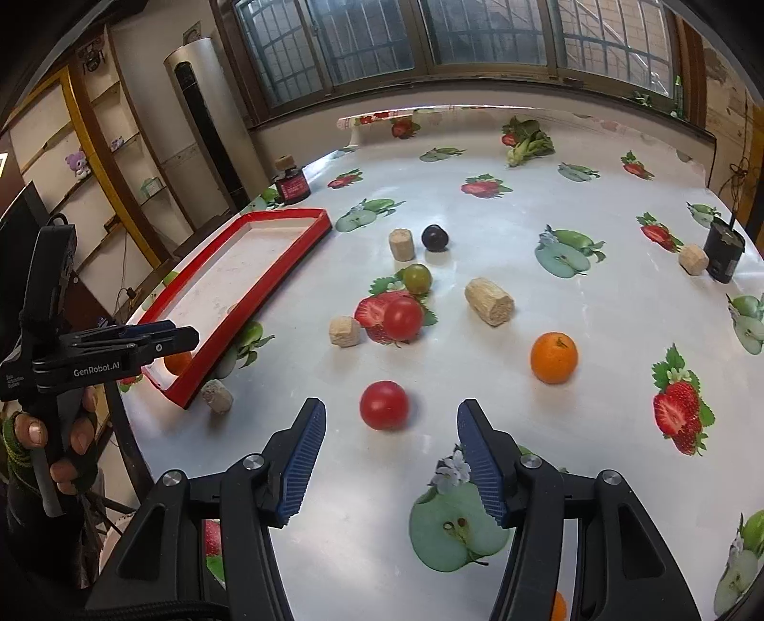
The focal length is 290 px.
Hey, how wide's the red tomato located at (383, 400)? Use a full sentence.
To fit around the red tomato located at (383, 400), the fingers should spread 3.0 cm.
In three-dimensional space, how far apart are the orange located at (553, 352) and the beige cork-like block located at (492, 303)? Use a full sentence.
Measured in 3D, the distance from the orange located at (553, 352) to the beige cork-like block located at (492, 303) is 6.1 cm.
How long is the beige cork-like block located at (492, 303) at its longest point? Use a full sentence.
Along its longest axis, the beige cork-like block located at (492, 303) measures 4.3 cm.
